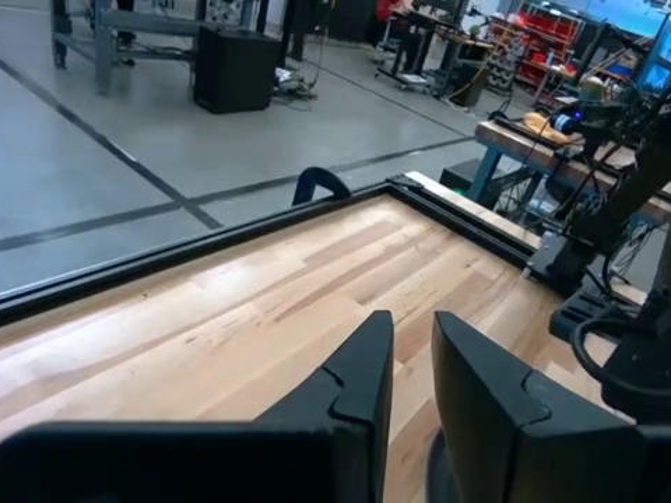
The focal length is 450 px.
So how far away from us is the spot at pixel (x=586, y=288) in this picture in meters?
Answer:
About 0.72 meters from the camera.
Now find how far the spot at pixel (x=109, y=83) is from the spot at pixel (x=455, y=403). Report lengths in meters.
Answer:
Roughly 4.17 meters.
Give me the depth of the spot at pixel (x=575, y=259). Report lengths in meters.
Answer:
0.73 meters, roughly.
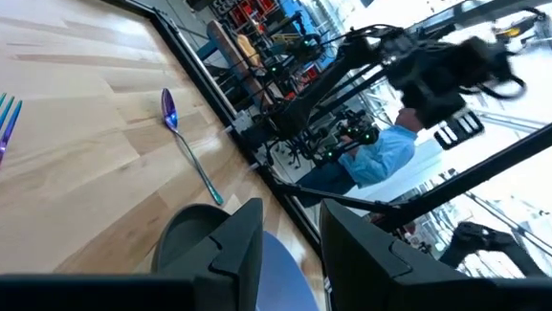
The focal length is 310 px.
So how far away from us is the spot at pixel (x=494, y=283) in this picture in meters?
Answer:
About 0.04 meters from the camera.
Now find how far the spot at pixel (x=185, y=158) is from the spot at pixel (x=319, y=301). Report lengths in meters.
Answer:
Roughly 0.41 meters.
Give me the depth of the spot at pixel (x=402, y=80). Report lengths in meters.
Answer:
0.47 meters, roughly.
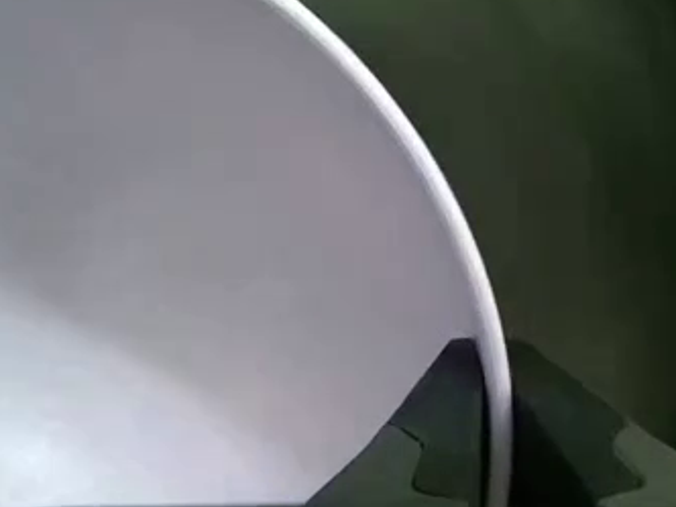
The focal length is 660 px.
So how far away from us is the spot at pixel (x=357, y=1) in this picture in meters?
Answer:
About 0.15 meters from the camera.
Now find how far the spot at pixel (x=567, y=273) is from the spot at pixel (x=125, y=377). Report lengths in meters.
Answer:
Roughly 0.10 meters.
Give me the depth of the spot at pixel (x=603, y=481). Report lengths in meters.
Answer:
0.06 meters, roughly.
